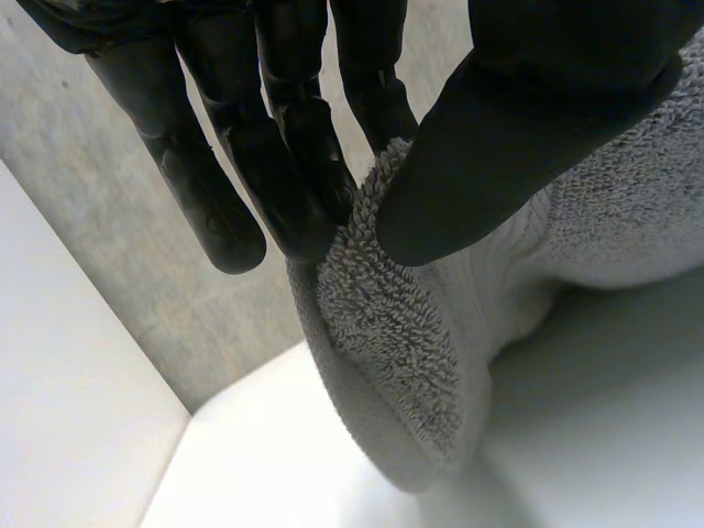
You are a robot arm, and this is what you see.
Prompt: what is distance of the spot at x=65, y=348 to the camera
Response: 475 millimetres from the camera.

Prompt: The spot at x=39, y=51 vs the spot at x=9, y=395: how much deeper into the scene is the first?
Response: 182 millimetres, approximately.

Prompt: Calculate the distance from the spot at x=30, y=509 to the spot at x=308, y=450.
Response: Close to 218 millimetres.

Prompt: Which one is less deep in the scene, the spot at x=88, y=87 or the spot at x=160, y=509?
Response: The closer one is the spot at x=160, y=509.

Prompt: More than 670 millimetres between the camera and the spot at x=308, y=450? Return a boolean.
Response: False

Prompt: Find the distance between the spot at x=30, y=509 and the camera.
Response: Depth: 332 millimetres.

